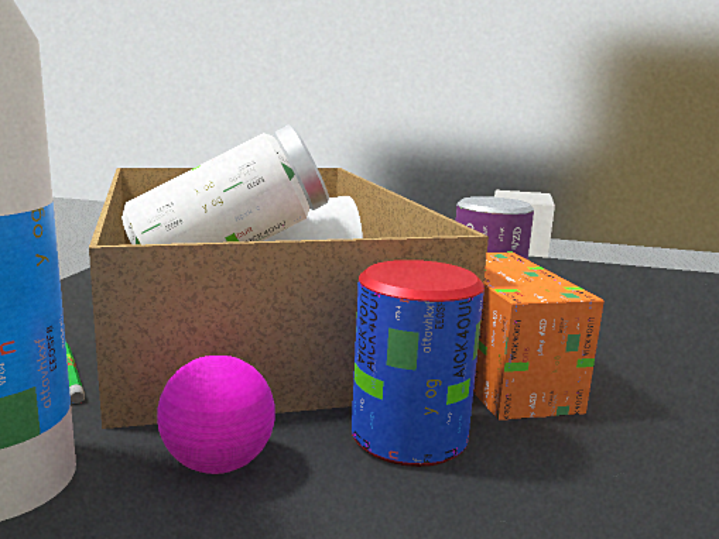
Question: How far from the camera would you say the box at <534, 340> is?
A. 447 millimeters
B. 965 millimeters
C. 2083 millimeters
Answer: A.

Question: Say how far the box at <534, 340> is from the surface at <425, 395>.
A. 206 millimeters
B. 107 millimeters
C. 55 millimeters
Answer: B.

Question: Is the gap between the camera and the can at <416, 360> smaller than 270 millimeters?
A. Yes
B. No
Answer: B.

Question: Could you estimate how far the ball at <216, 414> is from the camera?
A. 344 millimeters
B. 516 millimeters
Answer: A.

